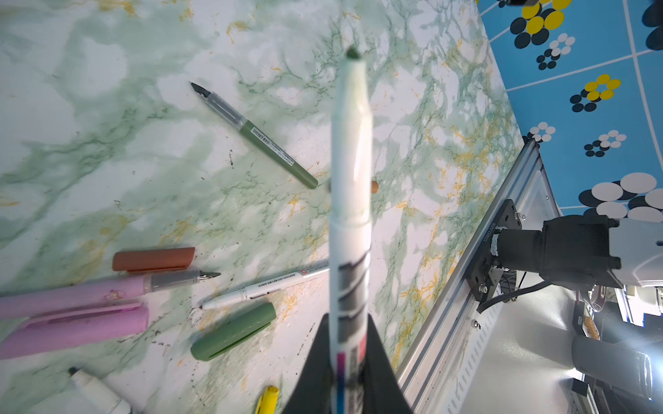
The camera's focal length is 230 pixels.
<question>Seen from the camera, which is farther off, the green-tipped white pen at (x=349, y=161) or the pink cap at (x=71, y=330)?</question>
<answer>the pink cap</answer>
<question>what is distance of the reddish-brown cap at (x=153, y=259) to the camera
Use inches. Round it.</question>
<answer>6 in</answer>
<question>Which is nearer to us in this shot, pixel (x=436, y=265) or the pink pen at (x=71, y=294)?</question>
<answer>the pink pen at (x=71, y=294)</answer>
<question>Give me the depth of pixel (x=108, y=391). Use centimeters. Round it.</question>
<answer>16 cm</answer>
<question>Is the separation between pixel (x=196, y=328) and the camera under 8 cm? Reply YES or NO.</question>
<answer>NO</answer>
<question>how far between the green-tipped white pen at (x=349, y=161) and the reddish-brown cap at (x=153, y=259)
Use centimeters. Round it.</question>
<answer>17 cm</answer>
